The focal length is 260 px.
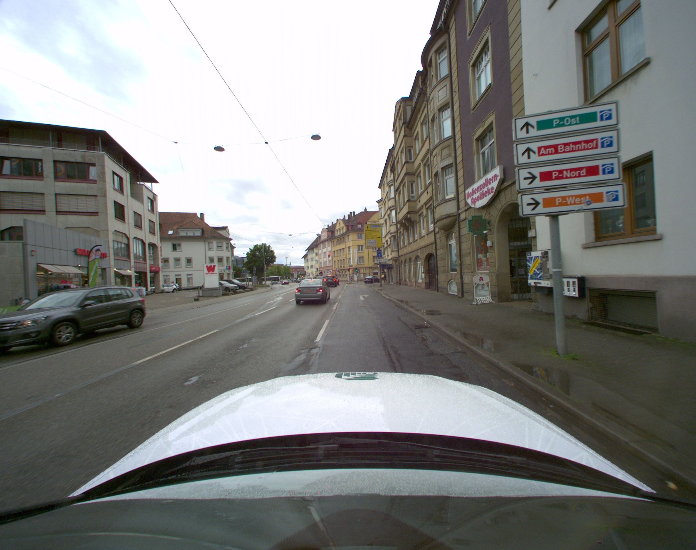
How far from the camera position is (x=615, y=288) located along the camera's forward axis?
5704 millimetres

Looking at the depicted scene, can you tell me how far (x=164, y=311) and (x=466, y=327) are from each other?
56.4ft

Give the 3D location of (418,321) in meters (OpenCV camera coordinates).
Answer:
(2.11, 1.53, 8.42)

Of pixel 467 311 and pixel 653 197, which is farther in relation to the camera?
pixel 467 311

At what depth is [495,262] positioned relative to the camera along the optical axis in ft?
34.5

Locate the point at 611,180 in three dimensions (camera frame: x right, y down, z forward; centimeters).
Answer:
(412, -146, 415)

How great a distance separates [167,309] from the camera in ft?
56.0

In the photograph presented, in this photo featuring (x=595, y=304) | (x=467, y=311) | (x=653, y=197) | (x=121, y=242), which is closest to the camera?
(x=653, y=197)

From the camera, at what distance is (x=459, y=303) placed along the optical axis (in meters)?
11.5

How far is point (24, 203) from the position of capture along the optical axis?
2313 centimetres

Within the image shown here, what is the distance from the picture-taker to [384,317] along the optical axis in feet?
30.5

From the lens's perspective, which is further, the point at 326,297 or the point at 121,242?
the point at 121,242

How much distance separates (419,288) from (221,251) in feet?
163

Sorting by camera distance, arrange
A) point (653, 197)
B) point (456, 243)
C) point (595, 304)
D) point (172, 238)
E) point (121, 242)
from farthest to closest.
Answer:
point (172, 238), point (121, 242), point (456, 243), point (595, 304), point (653, 197)

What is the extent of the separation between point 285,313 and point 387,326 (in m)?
5.01

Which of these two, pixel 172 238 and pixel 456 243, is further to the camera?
pixel 172 238

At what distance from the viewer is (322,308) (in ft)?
39.6

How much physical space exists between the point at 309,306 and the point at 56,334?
8.44 m

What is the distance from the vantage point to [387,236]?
133 ft

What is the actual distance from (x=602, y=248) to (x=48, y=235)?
1154 inches

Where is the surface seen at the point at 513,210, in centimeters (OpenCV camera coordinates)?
(384, -147, 621)

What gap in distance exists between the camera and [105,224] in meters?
24.9

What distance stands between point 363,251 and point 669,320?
6786cm
